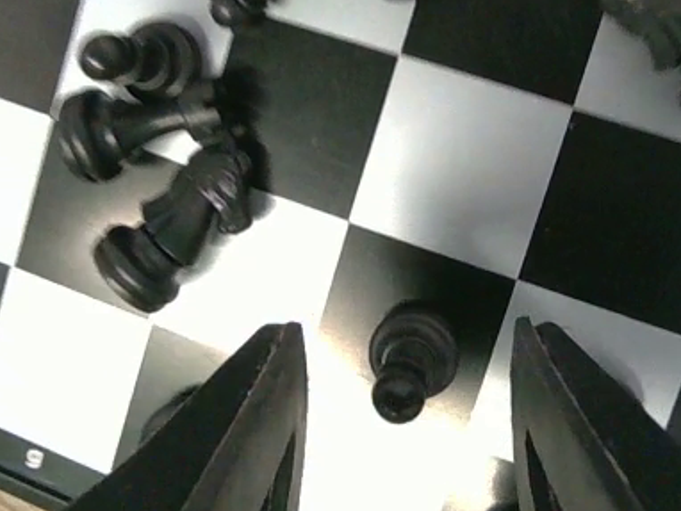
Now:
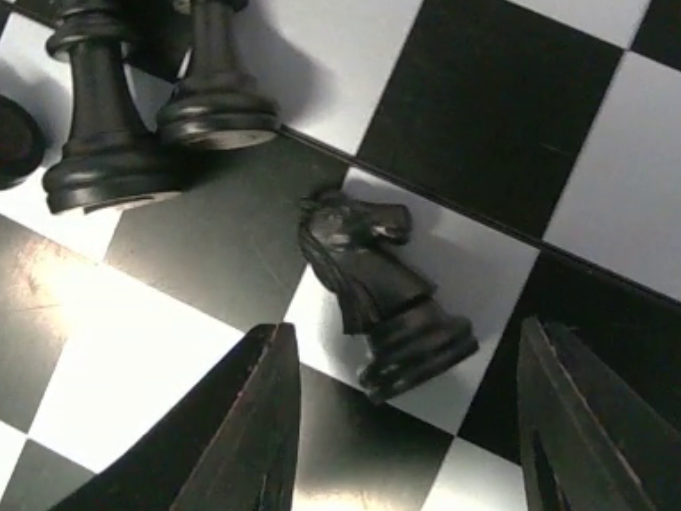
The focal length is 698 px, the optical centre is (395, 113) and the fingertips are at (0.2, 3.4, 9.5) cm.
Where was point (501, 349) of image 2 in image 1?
out of view
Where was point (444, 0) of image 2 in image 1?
out of view
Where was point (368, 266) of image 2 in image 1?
[676, 1]
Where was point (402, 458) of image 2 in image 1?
out of view
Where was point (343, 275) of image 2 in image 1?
[654, 12]
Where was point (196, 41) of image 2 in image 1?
out of view
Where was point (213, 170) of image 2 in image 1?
out of view
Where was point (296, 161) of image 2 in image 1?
out of view
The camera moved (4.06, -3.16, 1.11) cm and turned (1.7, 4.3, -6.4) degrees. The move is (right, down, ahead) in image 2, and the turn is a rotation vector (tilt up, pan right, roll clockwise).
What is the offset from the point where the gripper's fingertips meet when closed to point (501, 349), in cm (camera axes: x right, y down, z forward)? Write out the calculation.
In image 1: out of view, so can't triangulate
Estimated depth ≈ 10.6 cm
Right of the camera = (x − centre x) × depth / focal length = (501 − 395) × 10.6 / 698 = 1.6 cm
Down from the camera = (y − centre y) × depth / focal length = (349 − 113) × 10.6 / 698 = 3.6 cm
From the fingertips = (right, down, depth) − fingertips = (1.6, 3.6, 10.6) − (0.2, 3.4, 9.5) = (1.4, 0.2, 1.1) cm
Would the fingertips close on that exact spot? maybe
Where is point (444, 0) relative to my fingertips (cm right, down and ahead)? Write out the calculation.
In image 1: out of view, so can't triangulate
Estimated depth ≈ 10.8 cm
Right of the camera = (x − centre x) × depth / focal length = (444 − 395) × 10.8 / 698 = 0.8 cm
Down from the camera = (y − centre y) × depth / focal length = (0 − 113) × 10.8 / 698 = -1.7 cm
From the fingertips = (right, down, depth) − fingertips = (0.8, -1.7, 10.8) − (0.2, 3.4, 9.5) = (0.6, -5.1, 1.3) cm
Would the fingertips close on that exact spot? no
